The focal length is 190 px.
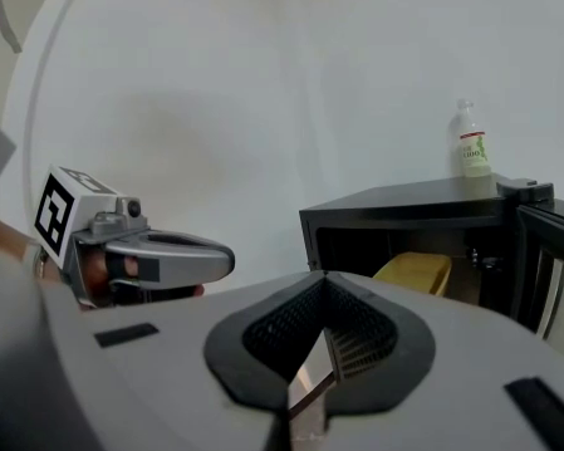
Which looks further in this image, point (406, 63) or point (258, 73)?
point (258, 73)

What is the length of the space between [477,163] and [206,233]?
76.6 centimetres

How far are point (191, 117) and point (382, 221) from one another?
621mm

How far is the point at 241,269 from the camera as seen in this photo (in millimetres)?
673

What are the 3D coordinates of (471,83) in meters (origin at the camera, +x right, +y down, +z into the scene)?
(0.473, -0.347, 0.238)

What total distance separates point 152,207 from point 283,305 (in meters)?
0.57

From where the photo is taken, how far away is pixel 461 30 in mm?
183

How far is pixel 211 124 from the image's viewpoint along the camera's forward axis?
0.58 m

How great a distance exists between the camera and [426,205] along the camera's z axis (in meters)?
0.19

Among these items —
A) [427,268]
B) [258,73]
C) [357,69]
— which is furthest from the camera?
[258,73]

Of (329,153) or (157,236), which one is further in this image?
(329,153)

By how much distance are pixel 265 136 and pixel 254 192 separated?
228 millimetres

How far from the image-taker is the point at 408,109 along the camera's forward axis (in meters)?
0.41

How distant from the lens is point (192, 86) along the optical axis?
20.47 inches

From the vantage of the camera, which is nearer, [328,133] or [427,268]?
[427,268]

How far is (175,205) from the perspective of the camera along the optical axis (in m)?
0.55

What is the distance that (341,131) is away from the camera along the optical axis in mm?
613

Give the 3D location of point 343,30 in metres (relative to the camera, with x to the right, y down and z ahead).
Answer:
(0.192, -0.725, 0.454)

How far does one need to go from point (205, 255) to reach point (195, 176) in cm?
48.9

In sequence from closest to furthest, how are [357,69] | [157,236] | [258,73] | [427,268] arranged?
[157,236], [427,268], [357,69], [258,73]

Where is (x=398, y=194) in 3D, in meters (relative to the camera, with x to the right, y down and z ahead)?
(0.230, -0.056, 0.326)

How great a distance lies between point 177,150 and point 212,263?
1.682 feet

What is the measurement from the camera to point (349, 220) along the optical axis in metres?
0.29
